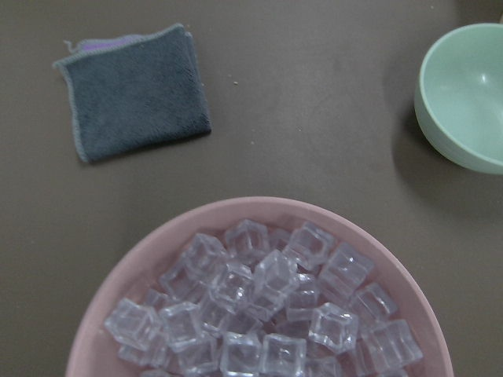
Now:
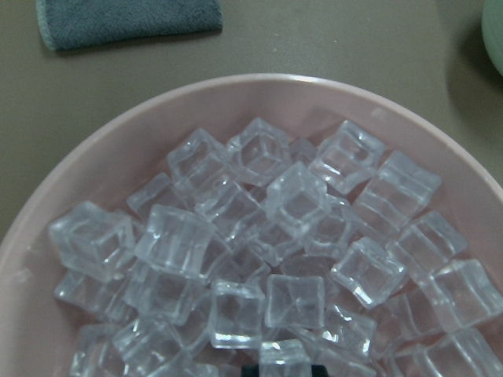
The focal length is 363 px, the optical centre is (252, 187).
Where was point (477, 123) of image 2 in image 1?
[419, 187]
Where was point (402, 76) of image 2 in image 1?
[355, 154]
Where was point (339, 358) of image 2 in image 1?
out of view
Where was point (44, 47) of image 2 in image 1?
[79, 159]
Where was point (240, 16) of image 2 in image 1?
[224, 118]
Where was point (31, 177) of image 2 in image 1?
[77, 260]
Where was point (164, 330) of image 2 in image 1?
out of view
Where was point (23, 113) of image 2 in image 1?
[68, 212]
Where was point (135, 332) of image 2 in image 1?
out of view
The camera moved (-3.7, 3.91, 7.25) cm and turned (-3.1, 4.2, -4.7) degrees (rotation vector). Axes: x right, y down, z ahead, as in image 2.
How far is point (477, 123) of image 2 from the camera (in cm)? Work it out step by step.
Match in image 1: (419, 187)
Lens distortion: small
Corrected for the turn = (419, 187) rotated by (3.1, -4.2, 4.7) degrees = (388, 180)
Parallax in x = 388 - 477 = -89 px
Pixels from centre = 388 - 252 = 136 px
Depth = (focal length × move right - pixels from centre × move ahead) / parallax = (363 × (-3.7) - 136 × 7.25) / (-89) = (-1343.1 - 986) / (-89) = -2329.1 / (-89) = 26.2 cm
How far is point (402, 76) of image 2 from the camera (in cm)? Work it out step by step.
Match in image 1: (355, 154)
Lens distortion: small
Corrected for the turn = (355, 154) rotated by (3.1, -4.2, 4.7) degrees = (330, 142)
Parallax in x = 330 - 402 = -72 px
Pixels from centre = 330 - 252 = 78 px
Depth = (focal length × move right - pixels from centre × move ahead) / parallax = (363 × (-3.7) - 78 × 7.25) / (-72) = (-1343.1 - 565.5) / (-72) = -1908.6 / (-72) = 26.5 cm
